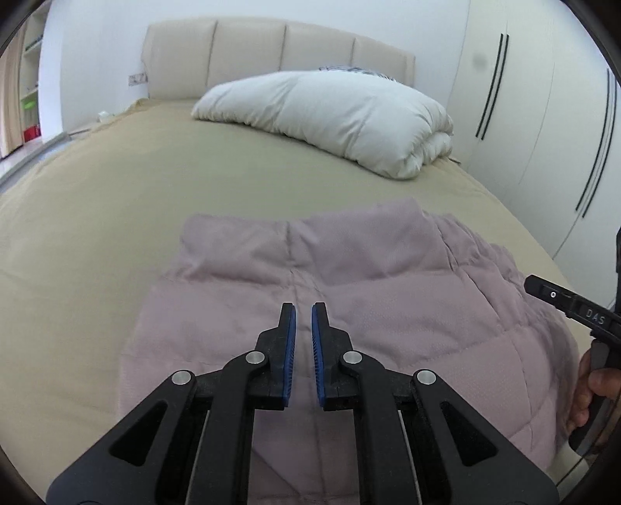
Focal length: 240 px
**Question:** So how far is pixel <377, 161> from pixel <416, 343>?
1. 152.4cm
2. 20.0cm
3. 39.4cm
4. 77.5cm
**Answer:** 3.

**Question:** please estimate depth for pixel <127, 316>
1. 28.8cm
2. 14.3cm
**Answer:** 2.

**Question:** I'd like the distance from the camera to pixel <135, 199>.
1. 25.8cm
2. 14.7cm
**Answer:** 1.

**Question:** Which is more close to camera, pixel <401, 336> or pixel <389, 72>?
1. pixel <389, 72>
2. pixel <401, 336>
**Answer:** 2.

